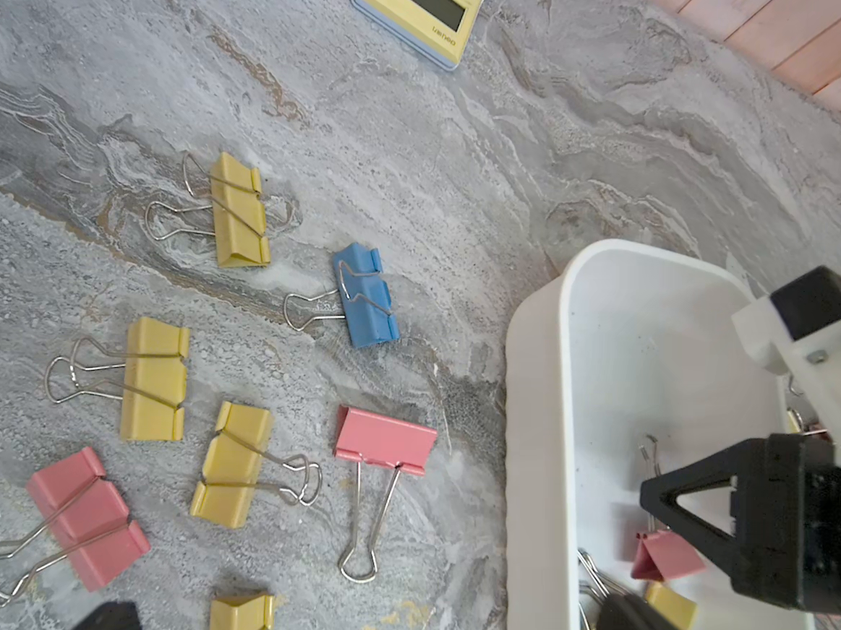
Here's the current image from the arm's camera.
To avoid crossing, the arm entering from the image's right edge should take which object, the pink clip seen at (x=99, y=511) or the blue clip seen at (x=364, y=291)?
[A] the blue clip
[B] the pink clip
Answer: A
Suppose the blue clip seen at (x=364, y=291) is moved to where the pink clip seen at (x=99, y=511) now sits. Which way does it go in the image, left or right?
[A] left
[B] right
Answer: A
If this photo were rotated 180 degrees, which would then sit nearer the top edge, the blue clip seen at (x=364, y=291) or the yellow clip seen at (x=244, y=616)?
[A] the blue clip
[B] the yellow clip
Answer: B
For someone facing the lens head-on, which arm, right or left, would have to reach across their body to touch the yellow clip seen at (x=244, y=616)?
[A] left
[B] right
Answer: A
